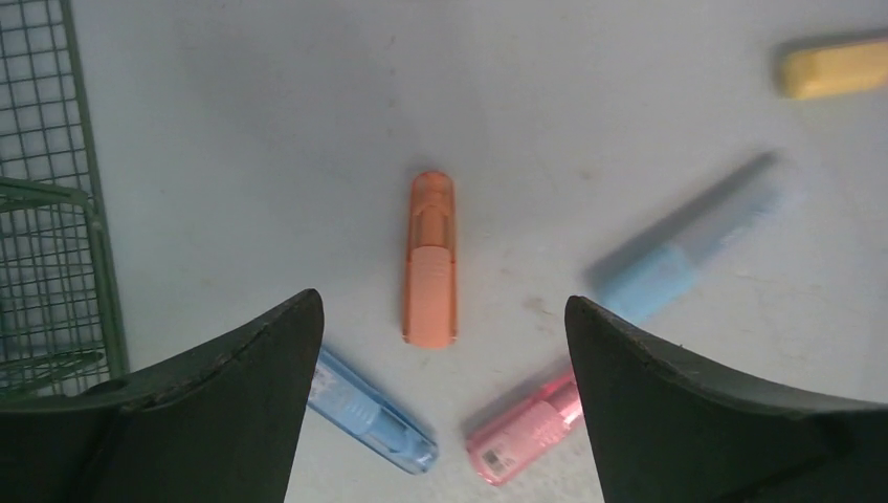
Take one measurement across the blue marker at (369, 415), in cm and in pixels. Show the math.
Physical span ≈ 2.4 cm
Edge pixels: (353, 436), (384, 397)
Apparent span = √((384 - 353)² + (436 - 397)²) = 50 px
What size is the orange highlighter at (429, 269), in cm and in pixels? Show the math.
Physical span ≈ 8.5 cm
Edge pixels: (429, 171), (429, 348)
Apparent span = 348 - 171 = 177 px
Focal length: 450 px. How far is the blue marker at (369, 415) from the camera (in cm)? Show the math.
Distance from the camera = focal length · physical span / apparent span = 450 · 2.4 / 50 = 21.6 cm
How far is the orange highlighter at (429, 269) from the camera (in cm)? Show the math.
Distance from the camera = focal length · physical span / apparent span = 450 · 8.5 / 177 = 21.6 cm
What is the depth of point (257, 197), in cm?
22.8
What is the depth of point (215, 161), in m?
0.23
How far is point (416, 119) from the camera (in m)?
0.23
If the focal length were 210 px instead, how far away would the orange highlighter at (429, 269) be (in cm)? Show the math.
Distance from the camera = focal length · physical span / apparent span = 210 · 8.5 / 177 = 10.1 cm
